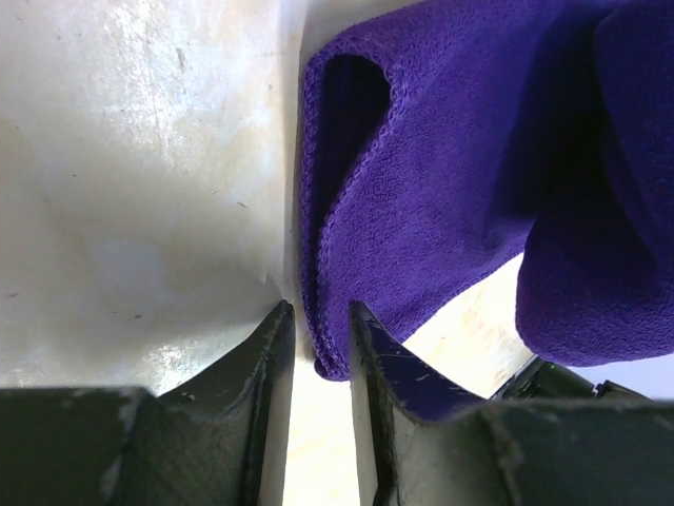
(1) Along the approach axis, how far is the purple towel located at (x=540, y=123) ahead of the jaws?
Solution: About 2.9 inches.
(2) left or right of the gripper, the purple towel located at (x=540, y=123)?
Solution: Should be right.
